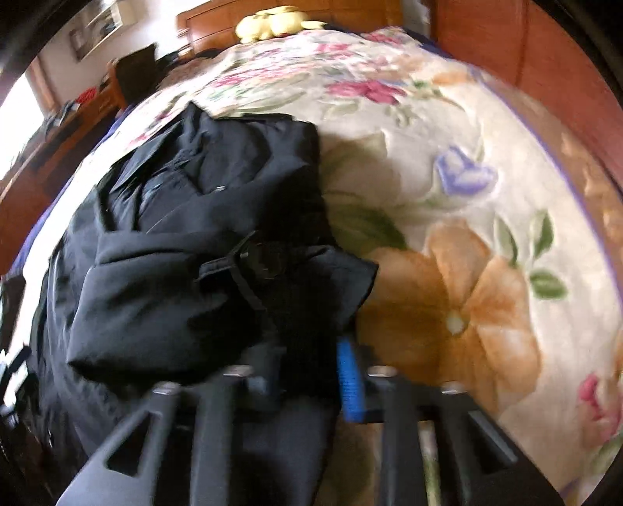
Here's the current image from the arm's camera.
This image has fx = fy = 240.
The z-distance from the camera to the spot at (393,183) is 0.190 metres.
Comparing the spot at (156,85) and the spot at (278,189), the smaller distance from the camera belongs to the spot at (278,189).
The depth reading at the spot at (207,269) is 0.115 metres.
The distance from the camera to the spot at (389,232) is 0.158 metres.
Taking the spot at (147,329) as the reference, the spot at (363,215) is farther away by 0.067 metres.
